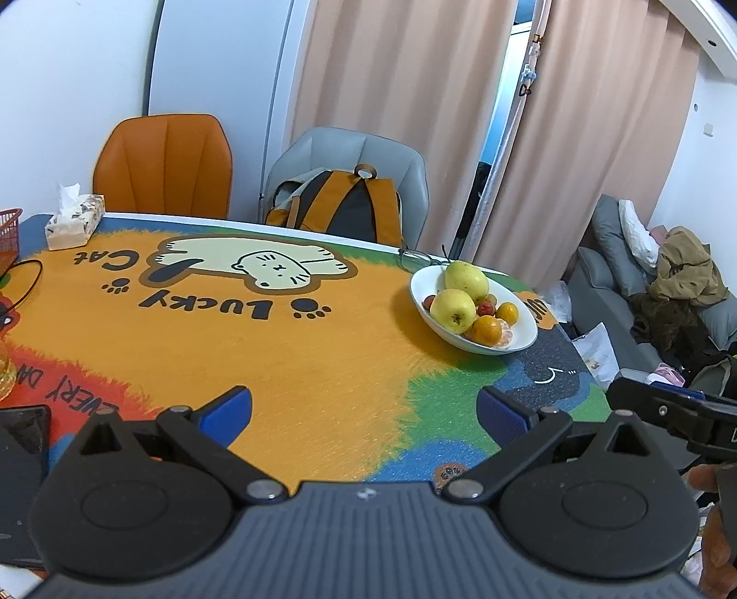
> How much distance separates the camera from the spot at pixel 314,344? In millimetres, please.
402 mm
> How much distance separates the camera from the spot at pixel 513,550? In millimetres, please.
42 mm
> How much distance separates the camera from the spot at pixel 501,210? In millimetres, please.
1714 mm
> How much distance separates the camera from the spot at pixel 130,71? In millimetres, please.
733 mm
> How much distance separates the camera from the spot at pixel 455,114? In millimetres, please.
1449 mm
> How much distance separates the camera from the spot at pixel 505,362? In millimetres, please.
451 mm
